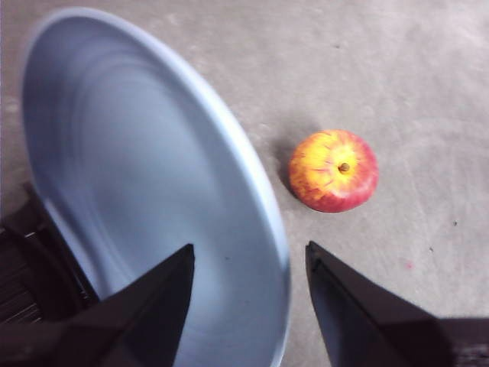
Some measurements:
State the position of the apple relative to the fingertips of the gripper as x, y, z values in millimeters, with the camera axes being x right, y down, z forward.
(68, -40, 162)
